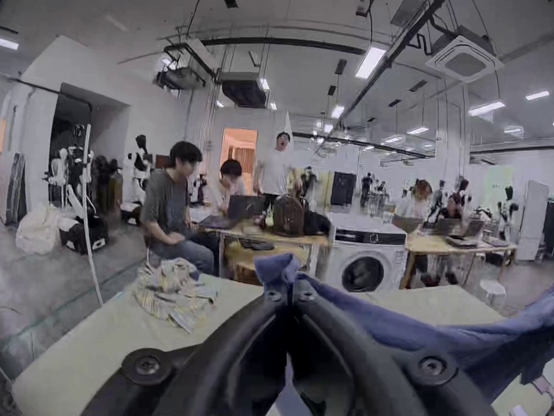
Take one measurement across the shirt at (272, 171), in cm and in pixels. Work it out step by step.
Actual size ≈ 39.4 cm
Opposite edges: (262, 171), (289, 172)
Size in pixels = √((289 − 262)² + (172 − 171)²) = 27 px
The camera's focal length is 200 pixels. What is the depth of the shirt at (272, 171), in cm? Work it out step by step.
Depth = focal length × actual size ÷ size in pixels = 200 × 39.4 ÷ 27 = 291.9 cm
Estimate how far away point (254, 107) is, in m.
6.091
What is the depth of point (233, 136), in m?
6.160
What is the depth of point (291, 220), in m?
1.426
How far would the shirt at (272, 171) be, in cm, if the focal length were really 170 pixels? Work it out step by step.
Depth = focal length × actual size ÷ size in pixels = 170 × 39.4 ÷ 27 = 248.1 cm
